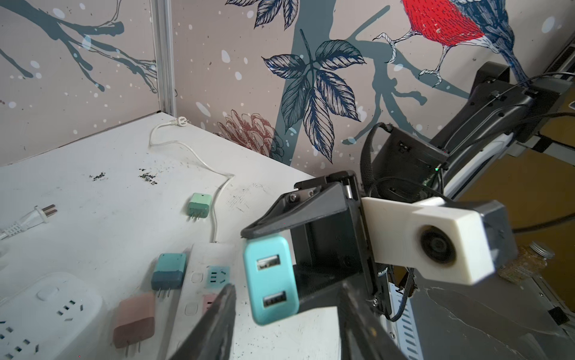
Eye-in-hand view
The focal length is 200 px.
Operator: Suppose you trimmed away the left half of the picture. Would most of the green plug remain?
Robot: No
Operator: If air were blown at the green plug from the outside inward toward the photo's middle, which way would the green plug be pushed, left or right?
Robot: Right
Operator: In a depth map where nearer surfaces are rendered brighter, which of the green plug or the blue socket block at x=272, y=289 would appear darker?
Robot: The green plug
